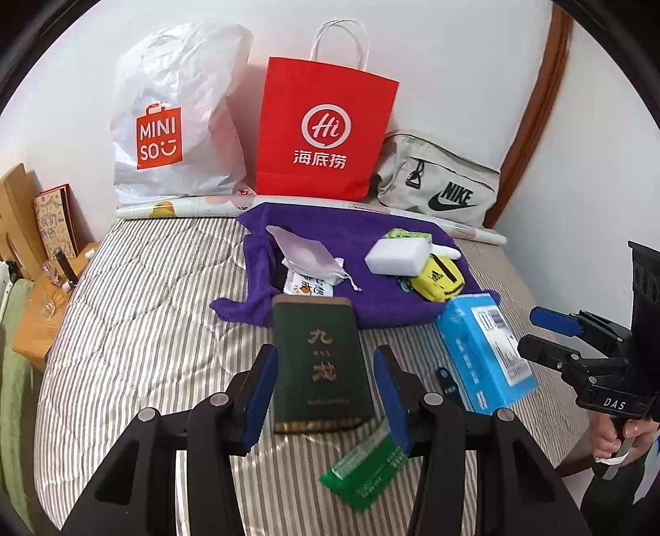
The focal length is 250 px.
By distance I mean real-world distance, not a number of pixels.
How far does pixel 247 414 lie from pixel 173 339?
0.718 feet

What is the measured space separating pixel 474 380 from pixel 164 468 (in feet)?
1.013

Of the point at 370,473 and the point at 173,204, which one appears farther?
the point at 173,204

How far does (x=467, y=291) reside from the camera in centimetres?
35.9

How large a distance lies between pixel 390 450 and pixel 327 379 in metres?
0.110

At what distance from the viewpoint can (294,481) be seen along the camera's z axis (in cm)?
17.4

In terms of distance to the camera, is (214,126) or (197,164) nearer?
(214,126)

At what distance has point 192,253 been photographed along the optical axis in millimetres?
328

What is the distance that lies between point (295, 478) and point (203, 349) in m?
0.160

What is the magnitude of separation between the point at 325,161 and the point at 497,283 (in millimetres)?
430

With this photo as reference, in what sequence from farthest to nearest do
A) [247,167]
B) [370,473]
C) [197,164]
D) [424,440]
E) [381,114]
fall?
[247,167]
[381,114]
[197,164]
[370,473]
[424,440]

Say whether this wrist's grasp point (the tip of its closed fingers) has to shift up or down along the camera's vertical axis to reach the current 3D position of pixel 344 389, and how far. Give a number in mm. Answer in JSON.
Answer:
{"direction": "down", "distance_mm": 45}

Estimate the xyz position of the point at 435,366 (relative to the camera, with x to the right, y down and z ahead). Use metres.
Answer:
(0.138, 0.103, 0.287)

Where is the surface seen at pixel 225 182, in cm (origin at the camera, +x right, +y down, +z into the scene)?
(-17.2, -17.8, 38.6)

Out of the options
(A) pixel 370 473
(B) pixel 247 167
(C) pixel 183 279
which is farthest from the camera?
(B) pixel 247 167

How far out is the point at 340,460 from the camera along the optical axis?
0.195 m

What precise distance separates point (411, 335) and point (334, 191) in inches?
12.26

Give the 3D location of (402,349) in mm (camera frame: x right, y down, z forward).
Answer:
(94, 79, 297)

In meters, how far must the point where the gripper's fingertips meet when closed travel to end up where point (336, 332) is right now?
0.089

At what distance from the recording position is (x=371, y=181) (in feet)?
1.700

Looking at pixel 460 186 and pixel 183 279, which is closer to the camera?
pixel 183 279

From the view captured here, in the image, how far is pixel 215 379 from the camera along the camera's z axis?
0.735 ft

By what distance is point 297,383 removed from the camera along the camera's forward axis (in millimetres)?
180

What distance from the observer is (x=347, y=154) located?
0.420m

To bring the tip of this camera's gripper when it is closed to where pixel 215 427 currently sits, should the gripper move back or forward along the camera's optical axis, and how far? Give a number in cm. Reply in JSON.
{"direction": "back", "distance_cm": 6.8}

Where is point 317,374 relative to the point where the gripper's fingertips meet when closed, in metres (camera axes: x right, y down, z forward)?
(-0.006, 0.035, 0.057)

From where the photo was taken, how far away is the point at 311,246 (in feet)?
1.153
